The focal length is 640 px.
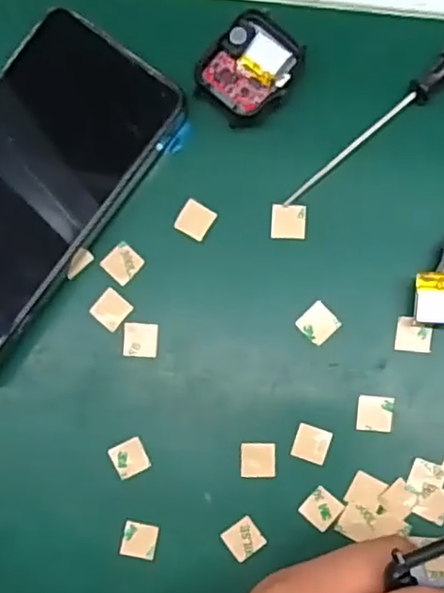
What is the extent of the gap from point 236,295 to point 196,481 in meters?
0.087

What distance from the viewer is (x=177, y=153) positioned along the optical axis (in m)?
0.307

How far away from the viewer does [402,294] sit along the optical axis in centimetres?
28.8

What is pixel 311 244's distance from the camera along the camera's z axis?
0.297 m

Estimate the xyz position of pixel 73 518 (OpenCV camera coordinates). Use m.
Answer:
(-0.069, 0.103, 0.288)

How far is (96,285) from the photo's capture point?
1.007 ft

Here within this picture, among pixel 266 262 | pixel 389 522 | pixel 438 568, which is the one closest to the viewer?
pixel 438 568

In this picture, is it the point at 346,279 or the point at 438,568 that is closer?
the point at 438,568

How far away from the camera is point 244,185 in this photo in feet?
1.001

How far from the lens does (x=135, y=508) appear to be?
0.283 m

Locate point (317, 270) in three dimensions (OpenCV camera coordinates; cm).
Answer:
(4.3, -1.1, 29.4)

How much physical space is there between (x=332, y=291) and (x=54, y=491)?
15.8 centimetres

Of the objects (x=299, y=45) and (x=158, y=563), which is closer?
(x=158, y=563)

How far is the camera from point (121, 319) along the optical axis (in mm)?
300

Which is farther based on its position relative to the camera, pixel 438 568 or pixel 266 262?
pixel 266 262

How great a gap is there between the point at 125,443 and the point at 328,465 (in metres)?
0.093

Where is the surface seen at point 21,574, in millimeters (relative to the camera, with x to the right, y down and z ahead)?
(-94, 129, 284)

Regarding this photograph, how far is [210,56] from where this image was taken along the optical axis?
0.311 meters

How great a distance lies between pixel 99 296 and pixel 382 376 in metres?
0.136

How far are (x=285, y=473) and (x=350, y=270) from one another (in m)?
0.097

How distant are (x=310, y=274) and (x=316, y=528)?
11.5 centimetres

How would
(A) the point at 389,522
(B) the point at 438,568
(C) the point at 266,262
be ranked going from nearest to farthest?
(B) the point at 438,568 < (A) the point at 389,522 < (C) the point at 266,262

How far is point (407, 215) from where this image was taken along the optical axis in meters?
0.292
